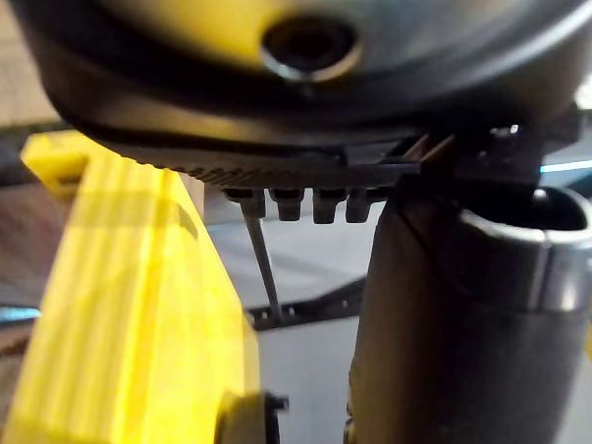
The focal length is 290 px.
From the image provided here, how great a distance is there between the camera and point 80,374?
120 mm

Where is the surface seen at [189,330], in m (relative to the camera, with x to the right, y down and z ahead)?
(-0.065, 0.067, 0.179)

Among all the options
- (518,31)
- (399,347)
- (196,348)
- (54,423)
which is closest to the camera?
(518,31)

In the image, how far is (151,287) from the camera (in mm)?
149

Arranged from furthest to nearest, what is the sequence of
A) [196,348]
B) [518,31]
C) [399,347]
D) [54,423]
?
[196,348]
[54,423]
[399,347]
[518,31]

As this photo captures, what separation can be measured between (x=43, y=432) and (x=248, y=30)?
152 millimetres

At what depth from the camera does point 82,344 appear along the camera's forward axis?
0.129 m

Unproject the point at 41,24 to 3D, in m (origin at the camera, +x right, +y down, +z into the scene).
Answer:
(-0.037, -0.029, 0.045)

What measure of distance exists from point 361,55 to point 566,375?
6.6 centimetres

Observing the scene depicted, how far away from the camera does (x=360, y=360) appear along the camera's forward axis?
8.4 centimetres

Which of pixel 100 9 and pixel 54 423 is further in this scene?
pixel 54 423

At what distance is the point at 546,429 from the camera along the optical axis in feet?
0.177

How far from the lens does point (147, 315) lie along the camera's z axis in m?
0.143

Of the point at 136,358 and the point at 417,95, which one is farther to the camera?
the point at 136,358

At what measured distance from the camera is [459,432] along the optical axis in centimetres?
5.6

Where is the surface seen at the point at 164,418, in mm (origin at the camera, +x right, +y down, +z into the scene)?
(-60, 91, 132)

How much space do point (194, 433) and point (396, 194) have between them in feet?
0.574

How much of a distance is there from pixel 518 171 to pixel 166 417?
0.540 feet

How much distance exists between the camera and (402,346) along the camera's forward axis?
0.197 feet

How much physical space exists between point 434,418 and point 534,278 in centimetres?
3.7

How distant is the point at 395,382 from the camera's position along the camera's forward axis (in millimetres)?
63

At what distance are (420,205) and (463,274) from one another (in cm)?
1.5

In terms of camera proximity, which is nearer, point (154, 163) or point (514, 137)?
point (514, 137)
